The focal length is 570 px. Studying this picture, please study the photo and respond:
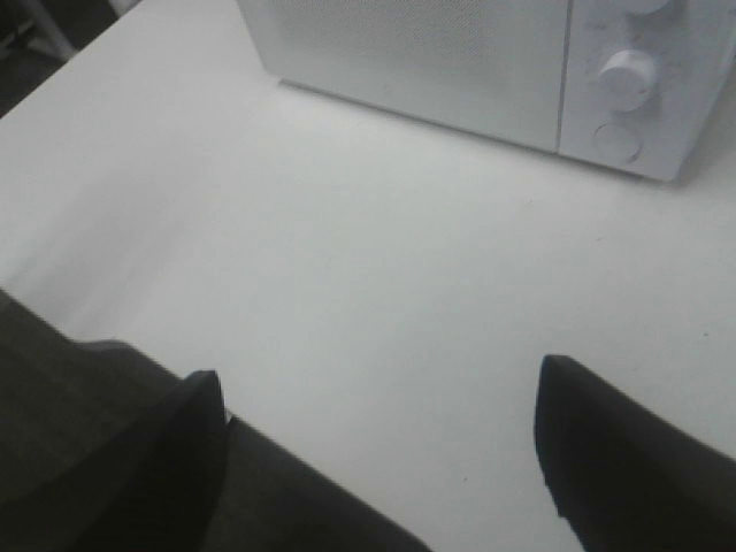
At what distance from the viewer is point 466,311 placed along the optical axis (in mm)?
449

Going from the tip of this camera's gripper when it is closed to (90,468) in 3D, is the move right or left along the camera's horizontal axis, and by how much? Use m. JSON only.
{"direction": "left", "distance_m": 0.036}

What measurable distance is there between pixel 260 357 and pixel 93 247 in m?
0.23

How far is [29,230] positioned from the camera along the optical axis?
607mm

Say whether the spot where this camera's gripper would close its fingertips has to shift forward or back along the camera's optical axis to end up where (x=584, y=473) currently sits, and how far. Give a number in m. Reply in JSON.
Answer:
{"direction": "back", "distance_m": 0.021}

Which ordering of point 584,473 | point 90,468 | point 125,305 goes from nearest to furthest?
1. point 90,468
2. point 584,473
3. point 125,305

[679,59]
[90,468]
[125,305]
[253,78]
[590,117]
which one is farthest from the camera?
[253,78]

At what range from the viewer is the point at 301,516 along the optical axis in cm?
38.2

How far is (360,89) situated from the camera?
22.80 inches

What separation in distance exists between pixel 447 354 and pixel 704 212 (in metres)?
0.24

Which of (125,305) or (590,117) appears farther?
(125,305)

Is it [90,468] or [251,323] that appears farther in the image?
[251,323]

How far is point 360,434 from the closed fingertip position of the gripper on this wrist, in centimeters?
30.3

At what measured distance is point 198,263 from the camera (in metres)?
0.54

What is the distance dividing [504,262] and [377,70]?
0.722 feet

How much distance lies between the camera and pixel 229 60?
0.73 meters

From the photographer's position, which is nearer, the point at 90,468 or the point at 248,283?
the point at 90,468

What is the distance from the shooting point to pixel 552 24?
16.01 inches

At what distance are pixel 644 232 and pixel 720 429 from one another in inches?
6.33

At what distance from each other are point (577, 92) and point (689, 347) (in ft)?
0.66

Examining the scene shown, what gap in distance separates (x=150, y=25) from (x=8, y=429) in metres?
0.58

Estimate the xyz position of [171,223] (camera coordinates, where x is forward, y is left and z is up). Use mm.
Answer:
(574, 195, 31)

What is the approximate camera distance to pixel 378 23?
496mm

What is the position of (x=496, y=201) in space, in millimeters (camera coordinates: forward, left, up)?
(509, -114, 47)

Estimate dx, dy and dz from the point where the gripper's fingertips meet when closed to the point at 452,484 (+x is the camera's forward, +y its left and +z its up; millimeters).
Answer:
(256, -55, -118)

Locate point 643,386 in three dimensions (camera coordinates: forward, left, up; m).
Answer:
(0.392, -0.186, -0.089)

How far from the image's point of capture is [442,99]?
52.5cm
